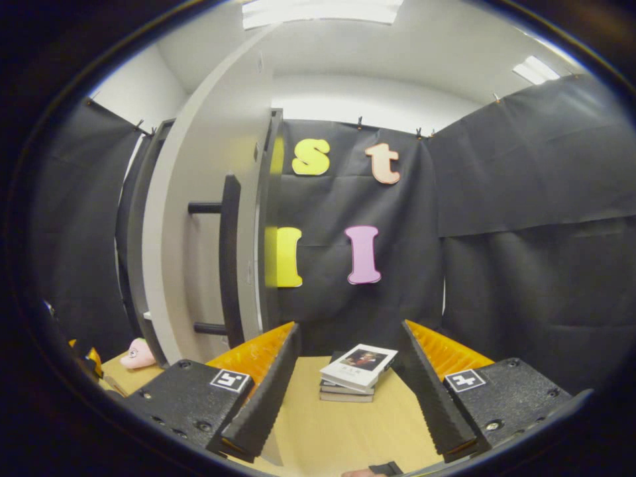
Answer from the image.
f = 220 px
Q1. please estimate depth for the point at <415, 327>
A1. approx. 0.126m

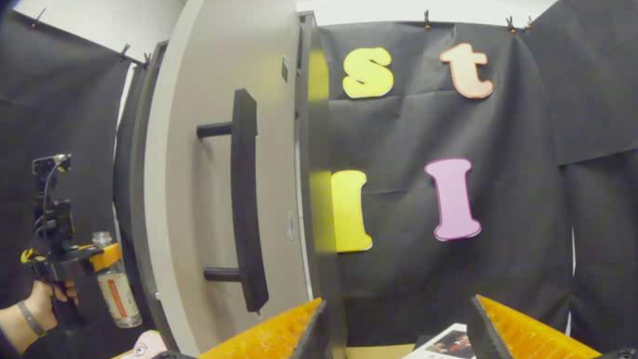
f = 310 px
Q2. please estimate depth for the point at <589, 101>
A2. approx. 0.554m

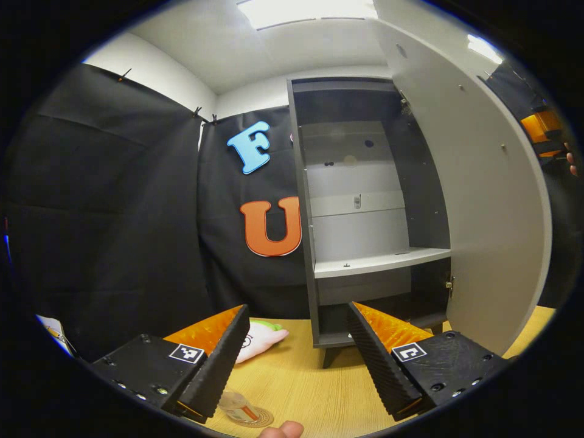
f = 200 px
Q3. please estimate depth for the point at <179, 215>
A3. approx. 0.841m

